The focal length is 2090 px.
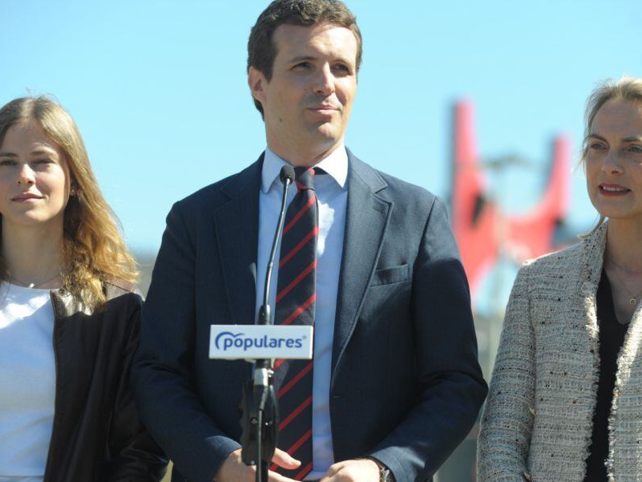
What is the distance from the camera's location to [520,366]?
6.25 m

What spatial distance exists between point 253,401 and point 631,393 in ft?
4.86

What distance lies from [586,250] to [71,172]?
70.2 inches

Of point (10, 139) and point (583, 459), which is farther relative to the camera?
point (10, 139)

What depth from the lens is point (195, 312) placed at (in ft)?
20.4

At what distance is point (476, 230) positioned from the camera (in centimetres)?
3921

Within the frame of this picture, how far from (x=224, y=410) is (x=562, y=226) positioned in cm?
3938

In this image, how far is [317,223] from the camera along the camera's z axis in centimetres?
612

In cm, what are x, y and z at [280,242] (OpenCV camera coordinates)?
(-12, 0, 605)

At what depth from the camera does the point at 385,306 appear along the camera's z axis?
238 inches

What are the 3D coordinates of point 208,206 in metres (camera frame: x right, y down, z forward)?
(-0.34, -0.11, 6.42)

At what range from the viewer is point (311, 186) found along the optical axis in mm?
6061

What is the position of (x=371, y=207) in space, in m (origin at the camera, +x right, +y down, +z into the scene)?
(0.15, -0.10, 6.30)

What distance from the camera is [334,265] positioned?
20.1ft

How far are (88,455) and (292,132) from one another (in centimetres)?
116

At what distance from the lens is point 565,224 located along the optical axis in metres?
45.2

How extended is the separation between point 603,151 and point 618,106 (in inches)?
5.6

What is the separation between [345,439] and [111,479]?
95 centimetres

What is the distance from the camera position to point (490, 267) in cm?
4011
